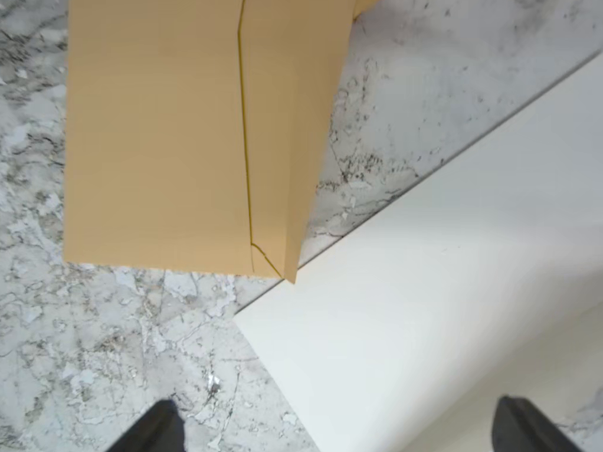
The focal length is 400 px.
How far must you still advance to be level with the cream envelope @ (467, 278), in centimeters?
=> 10.1 cm.
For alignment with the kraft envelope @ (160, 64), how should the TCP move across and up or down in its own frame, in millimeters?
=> Left 84 mm, up 57 mm.
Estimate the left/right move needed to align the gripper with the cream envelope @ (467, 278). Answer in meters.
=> Right 0.068 m.
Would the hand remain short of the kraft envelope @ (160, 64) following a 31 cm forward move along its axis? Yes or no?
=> No.
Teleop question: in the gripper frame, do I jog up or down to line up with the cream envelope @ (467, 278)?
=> Down.
